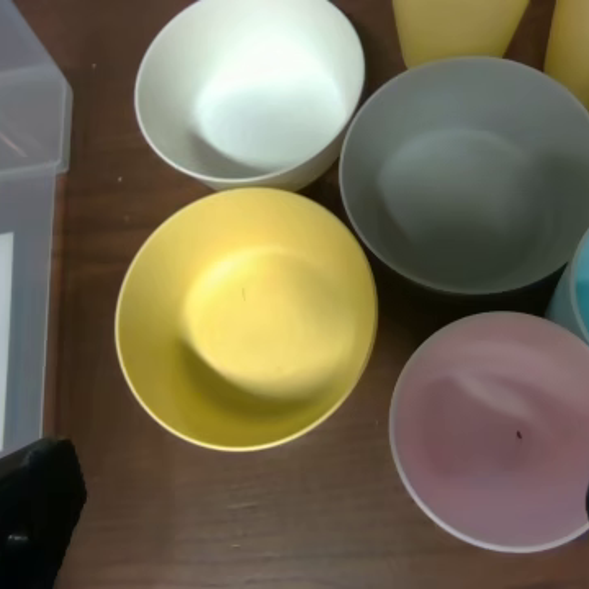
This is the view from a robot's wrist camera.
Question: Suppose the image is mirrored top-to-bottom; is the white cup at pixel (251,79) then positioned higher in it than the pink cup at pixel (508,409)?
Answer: no

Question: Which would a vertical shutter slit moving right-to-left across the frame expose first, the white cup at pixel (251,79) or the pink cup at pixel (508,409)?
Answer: the pink cup

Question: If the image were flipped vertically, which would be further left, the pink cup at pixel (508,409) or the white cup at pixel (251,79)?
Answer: the white cup

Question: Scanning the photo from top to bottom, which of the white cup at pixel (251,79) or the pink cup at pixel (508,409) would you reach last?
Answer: the pink cup

